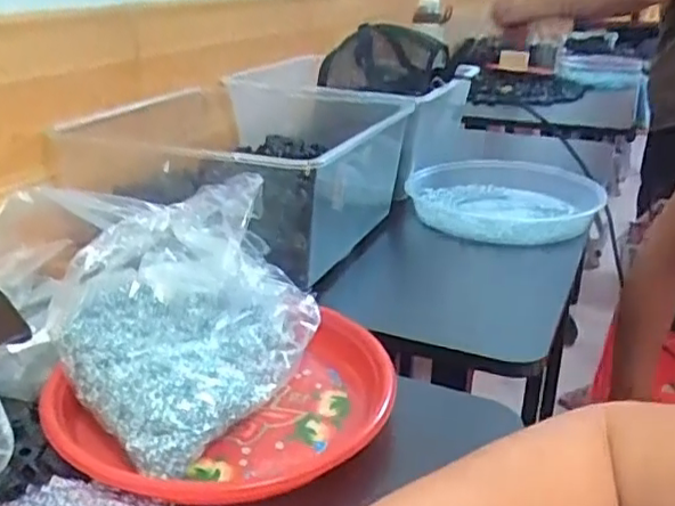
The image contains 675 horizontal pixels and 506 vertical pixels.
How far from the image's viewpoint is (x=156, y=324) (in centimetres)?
50.2

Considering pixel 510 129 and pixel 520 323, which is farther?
pixel 510 129

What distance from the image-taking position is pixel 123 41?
738 millimetres

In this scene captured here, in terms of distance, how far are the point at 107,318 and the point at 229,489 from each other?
17.2cm

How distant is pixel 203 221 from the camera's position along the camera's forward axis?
532 mm

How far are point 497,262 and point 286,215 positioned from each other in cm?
31.1

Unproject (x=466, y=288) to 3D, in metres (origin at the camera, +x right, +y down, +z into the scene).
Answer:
(0.168, 0.047, 0.901)

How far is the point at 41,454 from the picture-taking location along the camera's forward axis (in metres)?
0.42

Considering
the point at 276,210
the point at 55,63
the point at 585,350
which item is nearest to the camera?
the point at 276,210

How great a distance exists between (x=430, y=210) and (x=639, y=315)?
28.1 cm

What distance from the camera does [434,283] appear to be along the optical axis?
89.9 centimetres

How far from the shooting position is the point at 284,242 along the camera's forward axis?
63.3 centimetres

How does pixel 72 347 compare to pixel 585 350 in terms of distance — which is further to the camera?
pixel 585 350

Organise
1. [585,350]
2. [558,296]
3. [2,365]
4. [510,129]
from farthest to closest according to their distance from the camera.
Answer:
[585,350], [510,129], [558,296], [2,365]

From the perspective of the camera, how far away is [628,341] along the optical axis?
882 mm

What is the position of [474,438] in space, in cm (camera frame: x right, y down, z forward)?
(10.4, 14.1, 52.7)

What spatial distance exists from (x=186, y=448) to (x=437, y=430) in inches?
7.89

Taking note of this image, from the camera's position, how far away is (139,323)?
503mm

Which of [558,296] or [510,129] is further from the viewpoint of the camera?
[510,129]

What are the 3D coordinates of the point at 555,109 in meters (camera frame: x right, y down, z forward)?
(0.498, -0.327, 1.592)

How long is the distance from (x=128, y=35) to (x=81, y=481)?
500 millimetres

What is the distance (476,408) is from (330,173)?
33.9 centimetres

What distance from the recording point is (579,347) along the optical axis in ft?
6.77
